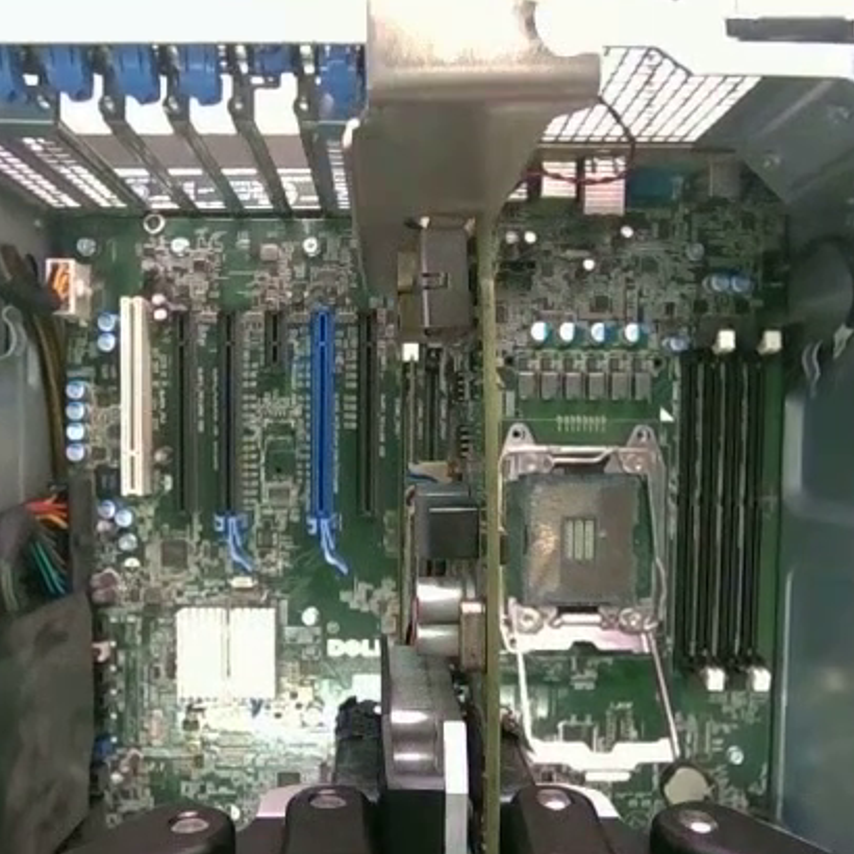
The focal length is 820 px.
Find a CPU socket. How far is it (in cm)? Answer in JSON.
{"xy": [582, 505], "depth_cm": 36.6}
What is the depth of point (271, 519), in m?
0.37
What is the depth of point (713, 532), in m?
0.37
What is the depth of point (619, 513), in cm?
36.7
